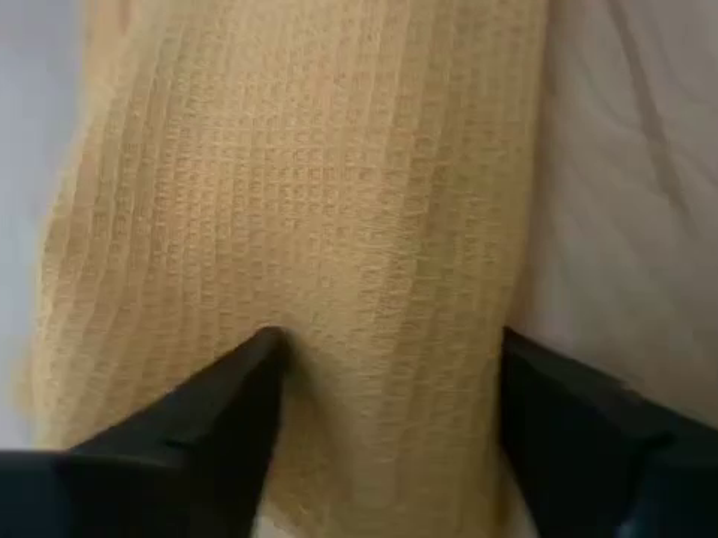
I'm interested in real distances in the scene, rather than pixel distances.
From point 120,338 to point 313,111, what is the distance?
76 mm

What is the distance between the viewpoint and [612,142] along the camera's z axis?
10.8 centimetres

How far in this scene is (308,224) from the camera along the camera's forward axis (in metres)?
0.117

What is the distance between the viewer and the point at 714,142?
0.100 metres

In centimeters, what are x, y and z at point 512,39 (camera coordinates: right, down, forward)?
(3.6, -5.4, 11.6)

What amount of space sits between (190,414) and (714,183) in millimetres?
106

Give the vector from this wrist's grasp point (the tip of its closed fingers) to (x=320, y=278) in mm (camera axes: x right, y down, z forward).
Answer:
(-14, -18, 5)

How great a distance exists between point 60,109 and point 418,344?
0.191 metres

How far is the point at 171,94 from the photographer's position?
13.0cm

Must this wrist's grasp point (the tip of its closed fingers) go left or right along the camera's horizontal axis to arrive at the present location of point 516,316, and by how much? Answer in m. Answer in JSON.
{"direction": "right", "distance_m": 0.030}

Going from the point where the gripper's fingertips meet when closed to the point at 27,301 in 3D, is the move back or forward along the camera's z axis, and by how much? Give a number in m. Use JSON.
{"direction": "forward", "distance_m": 0.081}

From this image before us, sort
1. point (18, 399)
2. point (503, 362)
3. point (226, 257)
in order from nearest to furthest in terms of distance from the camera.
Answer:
point (503, 362) → point (226, 257) → point (18, 399)

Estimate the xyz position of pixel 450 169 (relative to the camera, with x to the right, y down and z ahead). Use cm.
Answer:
(2.1, -2.3, 11.1)

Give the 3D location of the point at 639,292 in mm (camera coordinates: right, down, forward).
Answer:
(57, 5, 101)

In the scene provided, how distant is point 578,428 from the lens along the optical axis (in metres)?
0.072

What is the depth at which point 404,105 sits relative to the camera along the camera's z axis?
4.36 inches

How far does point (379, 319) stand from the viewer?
107mm

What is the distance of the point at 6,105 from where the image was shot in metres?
0.223

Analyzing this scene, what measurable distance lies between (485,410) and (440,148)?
59 mm

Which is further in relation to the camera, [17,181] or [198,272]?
[17,181]

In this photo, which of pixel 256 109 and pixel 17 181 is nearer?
pixel 256 109

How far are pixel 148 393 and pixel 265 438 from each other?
0.152ft

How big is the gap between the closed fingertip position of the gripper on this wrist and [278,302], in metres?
0.029

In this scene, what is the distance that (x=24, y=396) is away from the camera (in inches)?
7.15

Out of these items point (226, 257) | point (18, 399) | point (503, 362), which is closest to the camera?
point (503, 362)

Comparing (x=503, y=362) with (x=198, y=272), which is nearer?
(x=503, y=362)
